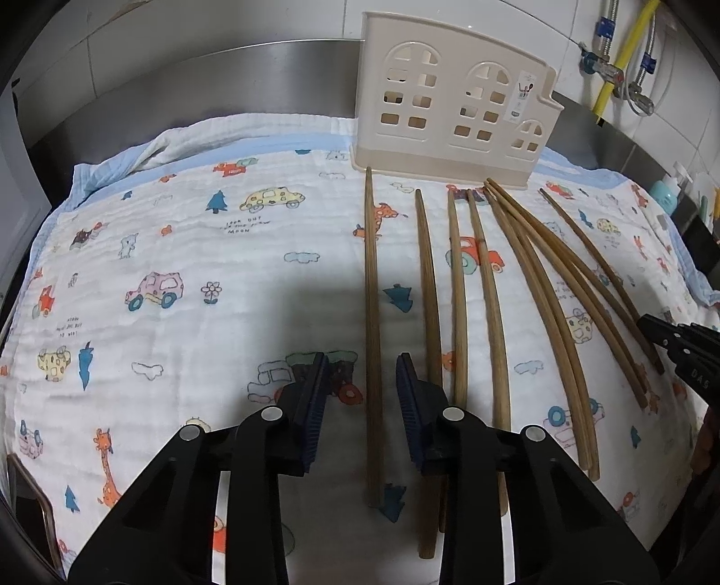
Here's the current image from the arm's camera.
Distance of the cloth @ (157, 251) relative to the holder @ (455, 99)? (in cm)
25.1 cm.
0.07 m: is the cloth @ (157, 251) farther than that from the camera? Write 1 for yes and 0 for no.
1
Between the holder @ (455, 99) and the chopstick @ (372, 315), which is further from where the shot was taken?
The holder.
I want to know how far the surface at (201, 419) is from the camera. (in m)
0.104 m.
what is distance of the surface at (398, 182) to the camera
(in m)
0.223 m.
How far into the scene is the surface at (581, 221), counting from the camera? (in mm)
236 mm.
